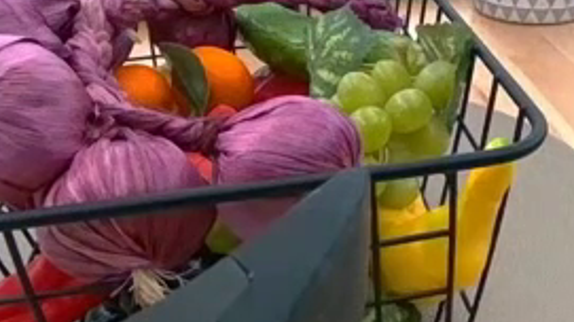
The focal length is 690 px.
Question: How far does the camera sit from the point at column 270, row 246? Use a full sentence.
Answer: The point at column 270, row 246 lies at roughly 8.0 centimetres from the camera.

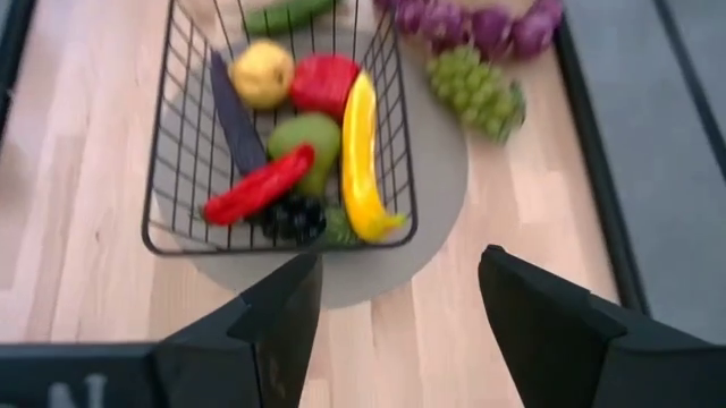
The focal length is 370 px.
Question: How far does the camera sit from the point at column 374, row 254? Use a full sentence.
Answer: The point at column 374, row 254 lies at roughly 42.3 centimetres from the camera.

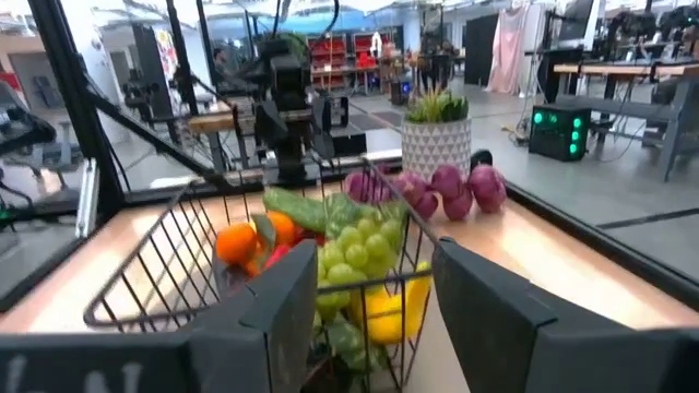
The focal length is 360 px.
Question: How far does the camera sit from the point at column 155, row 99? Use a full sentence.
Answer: The point at column 155, row 99 lies at roughly 199.3 centimetres from the camera.

